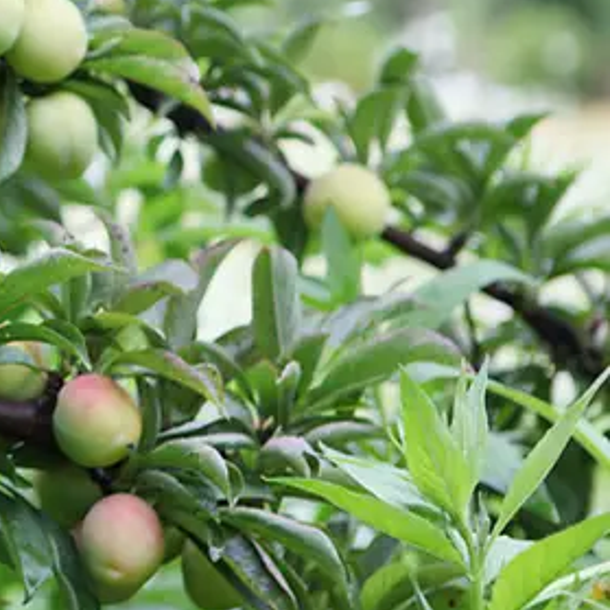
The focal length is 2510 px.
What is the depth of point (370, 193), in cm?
120.5
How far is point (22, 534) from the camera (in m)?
0.950
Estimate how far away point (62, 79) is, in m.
1.044
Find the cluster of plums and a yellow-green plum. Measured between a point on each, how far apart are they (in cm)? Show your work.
Cluster of plums: pixel (25, 51), depth ≈ 100.9 cm
Yellow-green plum: pixel (121, 545), depth ≈ 94.6 cm
Offset in the image plane ≈ 19.5 cm
Depth offset = 100.9 − 94.6 = 6.3 cm
Distance = √(offset in the image plane² + depth offset²) = √(19.5² + 6.3²) = 20.5 cm
